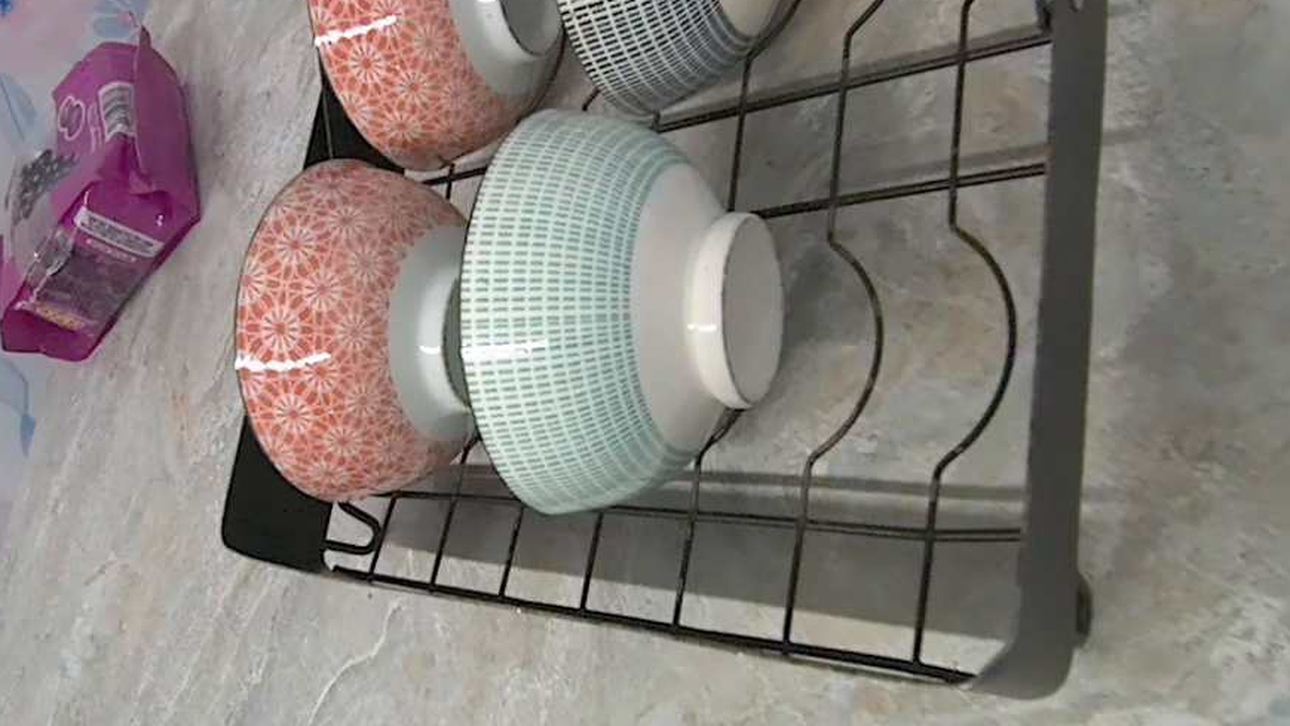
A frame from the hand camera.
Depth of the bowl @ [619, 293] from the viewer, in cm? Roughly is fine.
26
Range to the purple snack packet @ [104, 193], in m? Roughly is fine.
0.59
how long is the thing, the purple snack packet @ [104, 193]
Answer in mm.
196
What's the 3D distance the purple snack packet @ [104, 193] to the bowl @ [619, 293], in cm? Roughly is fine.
44
